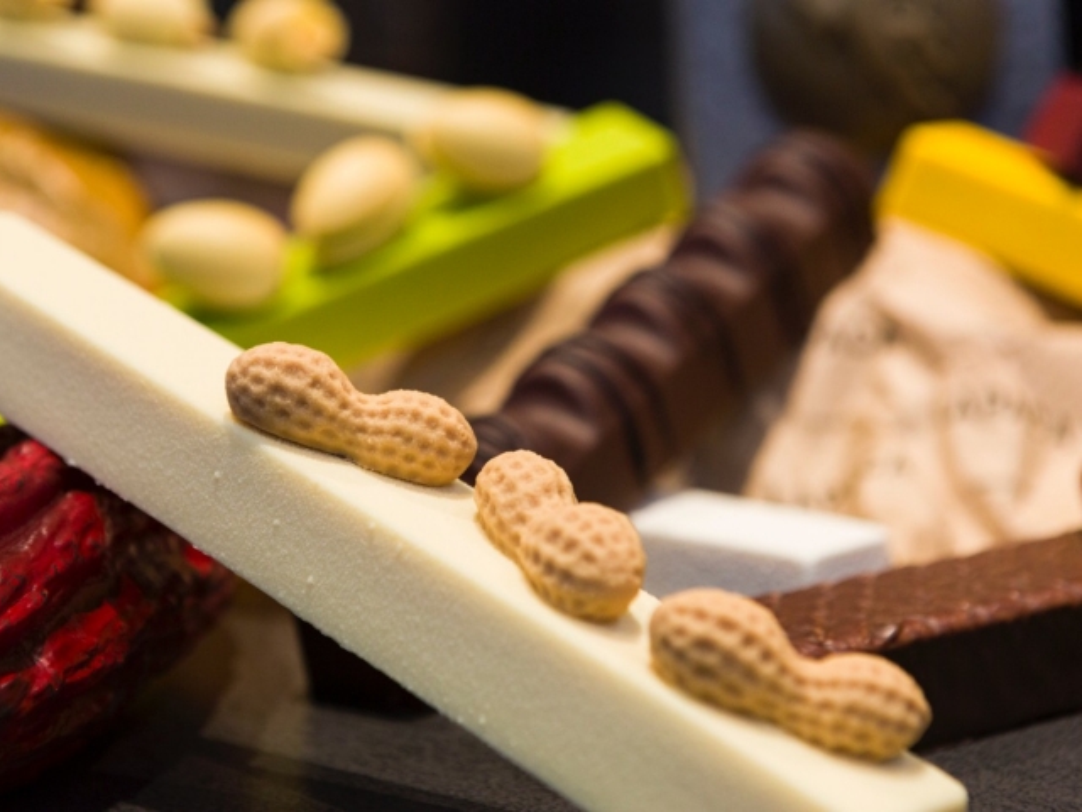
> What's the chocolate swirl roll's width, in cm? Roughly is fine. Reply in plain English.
A gripper closing on the chocolate swirl roll needs an opening of about 3 cm.
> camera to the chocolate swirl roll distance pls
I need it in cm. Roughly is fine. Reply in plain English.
The chocolate swirl roll has a depth from the camera of 37 cm.
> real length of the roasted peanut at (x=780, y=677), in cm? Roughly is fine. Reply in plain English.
Based on the photo, the length of the roasted peanut at (x=780, y=677) is estimated at 4 cm.
